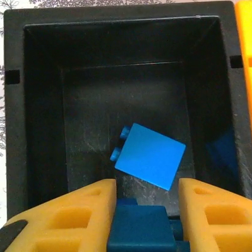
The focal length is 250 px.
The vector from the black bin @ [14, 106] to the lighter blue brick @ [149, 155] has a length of 8.5 centimetres.
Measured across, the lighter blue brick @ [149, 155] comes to 3.8 centimetres.
